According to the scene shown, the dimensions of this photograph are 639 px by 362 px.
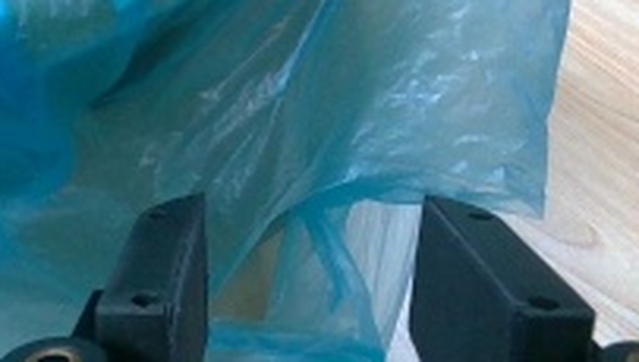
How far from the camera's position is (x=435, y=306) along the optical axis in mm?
98

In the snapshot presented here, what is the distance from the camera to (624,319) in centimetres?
25.3

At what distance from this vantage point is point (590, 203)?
281mm

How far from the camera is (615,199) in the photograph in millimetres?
281

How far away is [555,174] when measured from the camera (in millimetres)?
288

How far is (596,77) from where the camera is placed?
0.316 m

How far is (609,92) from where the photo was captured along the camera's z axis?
31.1cm

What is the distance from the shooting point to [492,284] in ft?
0.268

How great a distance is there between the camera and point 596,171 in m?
0.289
